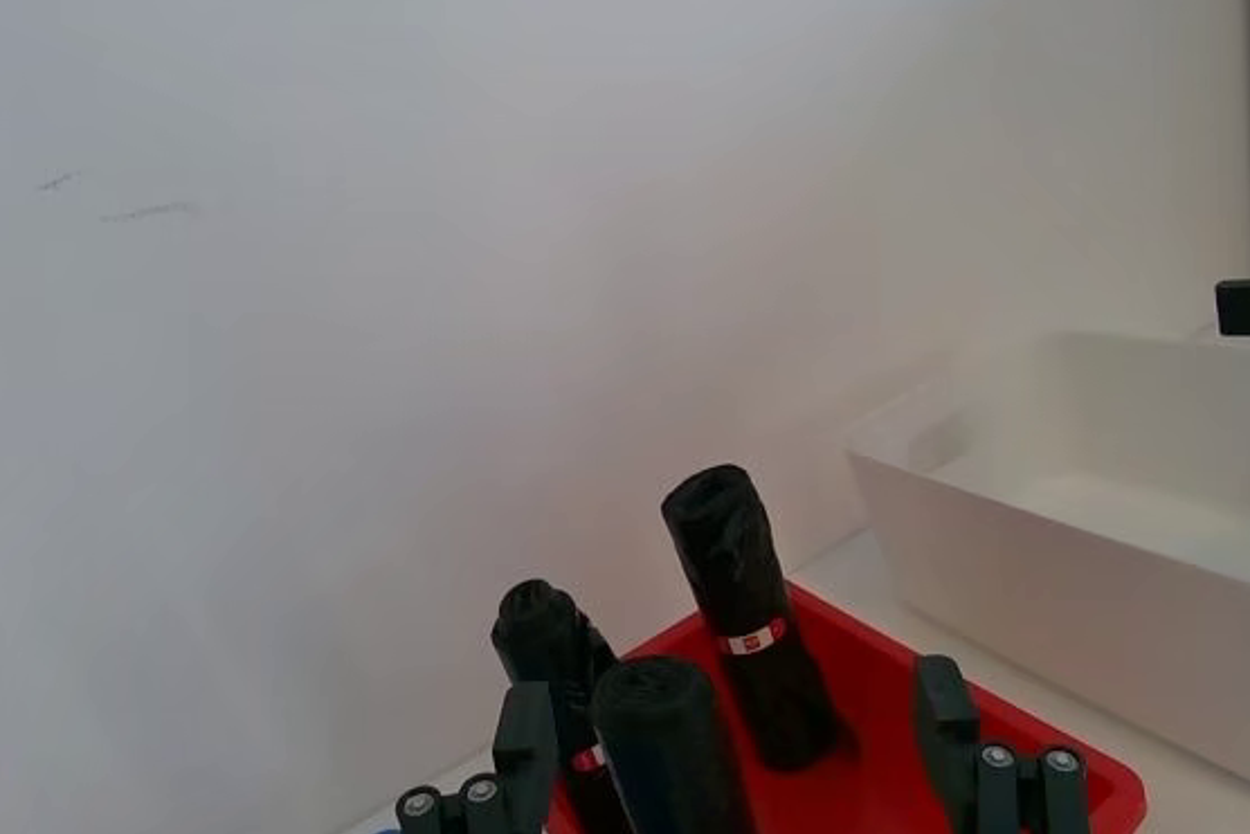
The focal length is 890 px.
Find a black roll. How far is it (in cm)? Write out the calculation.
Pixel: (673, 772)
Endpoints: (619, 792), (734, 756)
Apparent size = √((734 − 619)² + (792 − 756)²) = 121 px
Real size ≈ 3.9 cm
Depth = focal length × real size ÷ apparent size = 890 × 3.9 ÷ 121 = 28.7 cm
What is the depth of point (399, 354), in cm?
47.4
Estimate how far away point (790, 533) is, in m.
0.62
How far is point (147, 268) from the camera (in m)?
0.41
